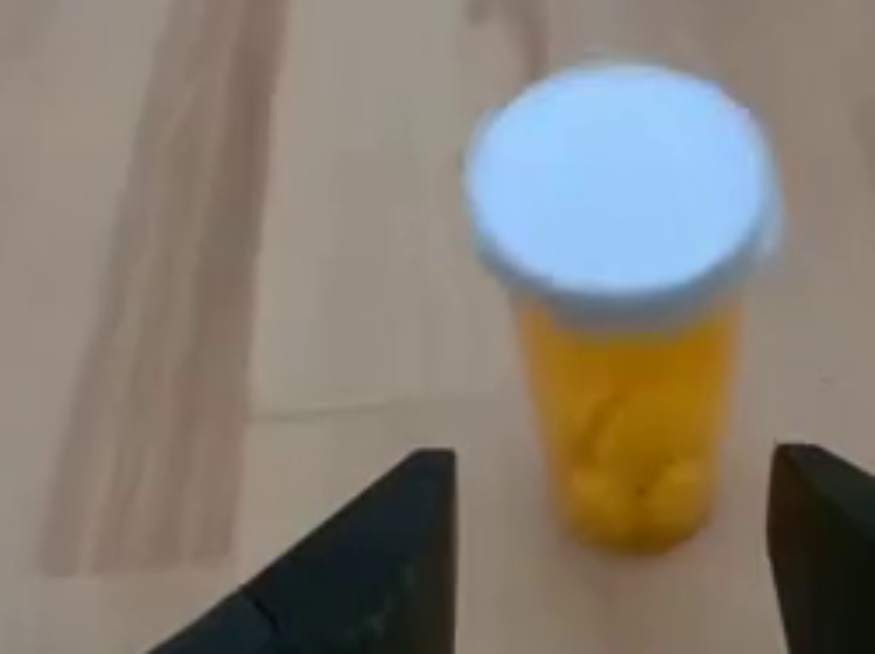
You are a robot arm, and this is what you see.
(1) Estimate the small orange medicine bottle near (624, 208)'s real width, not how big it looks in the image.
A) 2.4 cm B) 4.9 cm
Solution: A
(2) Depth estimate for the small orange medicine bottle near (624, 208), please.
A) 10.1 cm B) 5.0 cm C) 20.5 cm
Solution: A
